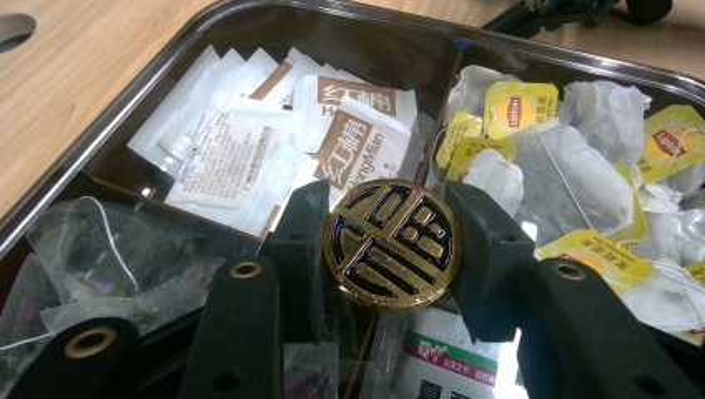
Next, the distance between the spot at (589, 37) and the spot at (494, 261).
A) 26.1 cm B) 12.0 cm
A

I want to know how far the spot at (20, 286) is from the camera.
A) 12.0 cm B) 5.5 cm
A

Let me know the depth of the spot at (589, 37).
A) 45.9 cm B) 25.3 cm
B

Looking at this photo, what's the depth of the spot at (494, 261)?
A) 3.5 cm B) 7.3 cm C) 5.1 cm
B

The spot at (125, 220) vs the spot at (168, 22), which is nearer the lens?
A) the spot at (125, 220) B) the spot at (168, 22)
A

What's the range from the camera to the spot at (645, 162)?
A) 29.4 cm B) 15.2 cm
B

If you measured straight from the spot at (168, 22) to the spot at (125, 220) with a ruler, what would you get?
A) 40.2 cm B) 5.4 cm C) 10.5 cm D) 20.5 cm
D

